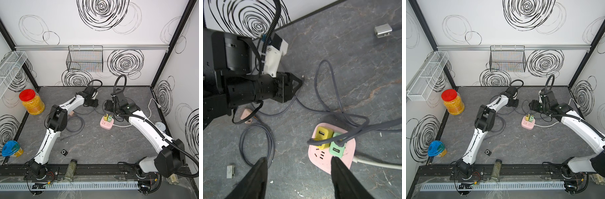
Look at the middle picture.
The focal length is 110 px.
Operator: The small square player at <230, 171>, left or right of the fingertips, and how much? Report lengths in millimetres.
Robot: About 247 mm left.
Operator: Is the gripper going to be short of the pink power strip at <326, 160> even after moving 80 mm in the direction it points? (yes/no)
Robot: Yes.
Operator: In the left-right direction, how far is the pink power strip at <326, 160> from the fingers? Report lengths in millimetres.
Robot: 61 mm right, more or less.
Operator: Which way, up or down in the wrist camera picture, should the jaws move so they point straight at the small square player at <230, 171>?
Robot: The gripper should go down.
